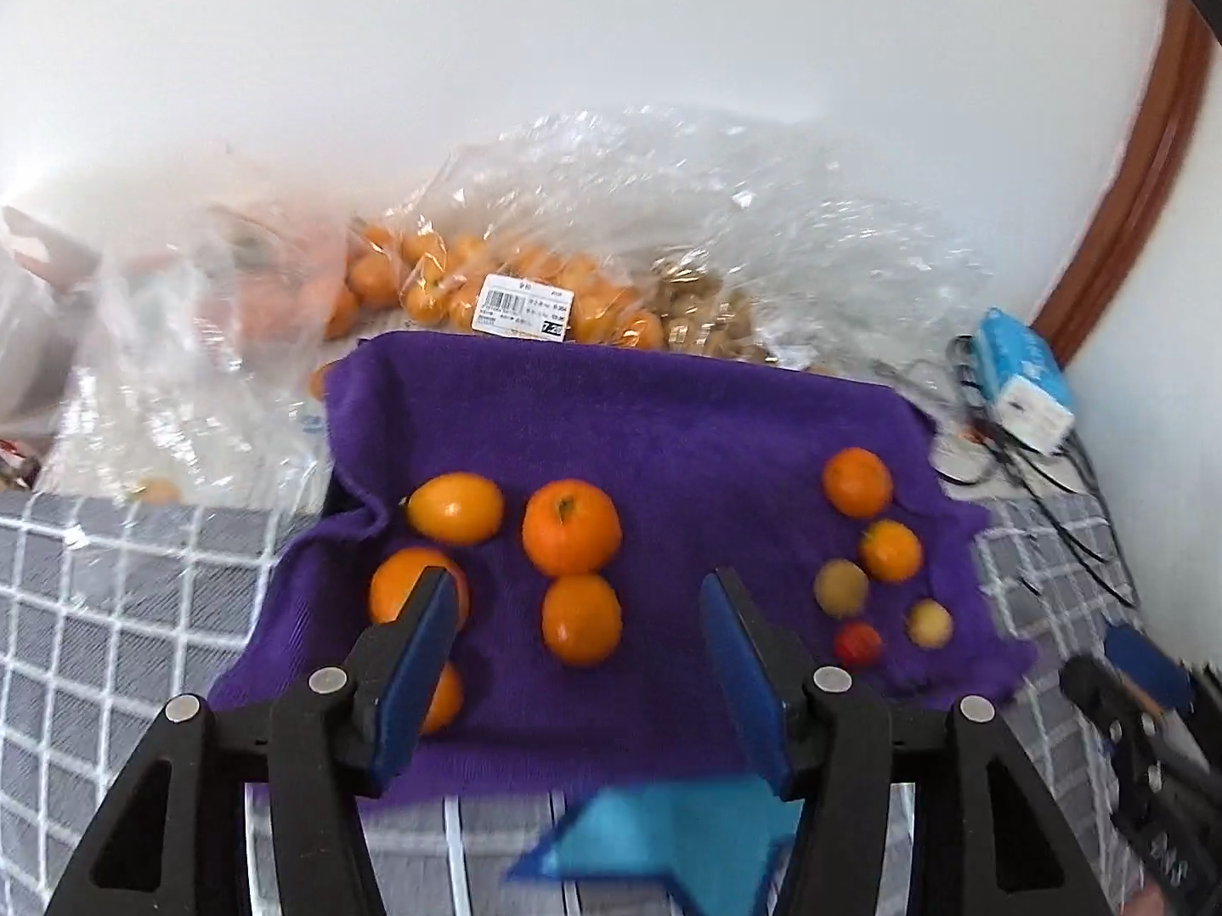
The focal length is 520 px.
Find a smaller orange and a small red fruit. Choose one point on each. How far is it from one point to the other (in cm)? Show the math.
Smaller orange: at (582, 618), depth ~ 19.1 cm
Small red fruit: at (858, 643), depth ~ 20.8 cm
Difference across the image ~ 13.3 cm
Depth difference = 20.8 - 19.1 = 1.7 cm
Straight-line distance = sqrt(difference across the image**2 + depth difference**2) = sqrt(13.3**2 + 1.7**2) = 13.4 cm
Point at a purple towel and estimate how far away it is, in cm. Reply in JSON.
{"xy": [657, 416], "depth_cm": 29.3}
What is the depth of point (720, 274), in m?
0.33
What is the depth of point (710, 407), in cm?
29.7
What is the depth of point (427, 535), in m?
0.22
